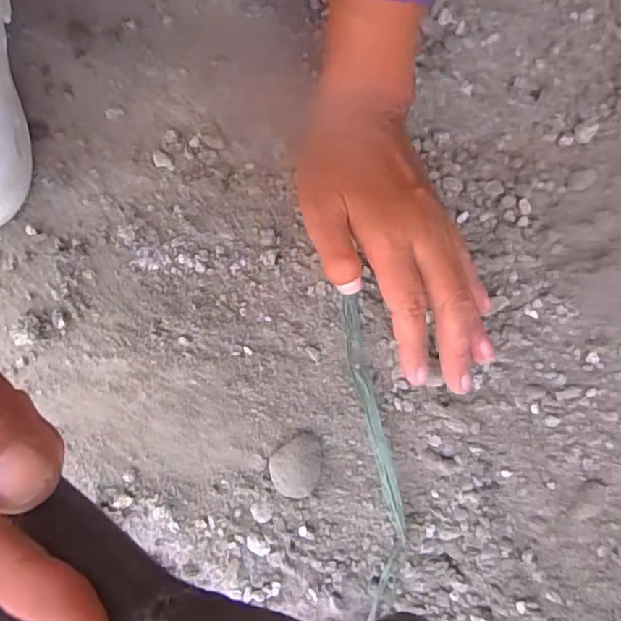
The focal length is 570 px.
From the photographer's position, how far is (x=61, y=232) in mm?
364

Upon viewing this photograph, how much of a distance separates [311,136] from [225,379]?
15.5cm

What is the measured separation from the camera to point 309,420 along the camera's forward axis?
1.159ft

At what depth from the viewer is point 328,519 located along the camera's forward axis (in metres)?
0.343

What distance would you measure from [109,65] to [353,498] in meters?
0.337

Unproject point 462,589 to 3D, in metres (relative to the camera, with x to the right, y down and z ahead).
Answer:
(0.087, 0.160, 0.338)

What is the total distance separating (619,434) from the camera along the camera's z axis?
32.9 cm

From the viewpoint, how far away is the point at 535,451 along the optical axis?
0.341 m

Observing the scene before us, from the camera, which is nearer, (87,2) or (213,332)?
(213,332)

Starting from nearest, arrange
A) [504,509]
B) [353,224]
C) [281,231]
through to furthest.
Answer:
[353,224] → [504,509] → [281,231]

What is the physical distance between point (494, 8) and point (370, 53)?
0.188 meters

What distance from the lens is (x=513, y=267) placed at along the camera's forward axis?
365 mm

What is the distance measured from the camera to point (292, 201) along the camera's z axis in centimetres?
38.5

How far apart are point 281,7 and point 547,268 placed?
27.1 centimetres

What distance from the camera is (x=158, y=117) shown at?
38.6 centimetres

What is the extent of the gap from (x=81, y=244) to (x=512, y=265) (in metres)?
0.276

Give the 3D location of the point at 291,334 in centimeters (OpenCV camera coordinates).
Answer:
(-1.2, 1.5, 36.3)

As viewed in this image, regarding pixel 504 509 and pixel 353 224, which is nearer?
pixel 353 224

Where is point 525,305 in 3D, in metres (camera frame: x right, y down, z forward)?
(0.130, -0.003, 0.356)

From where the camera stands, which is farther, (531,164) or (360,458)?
(531,164)

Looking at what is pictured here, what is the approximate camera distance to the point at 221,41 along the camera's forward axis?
41.2cm

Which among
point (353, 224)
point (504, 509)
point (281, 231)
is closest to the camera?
point (353, 224)

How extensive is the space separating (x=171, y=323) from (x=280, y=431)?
96 mm
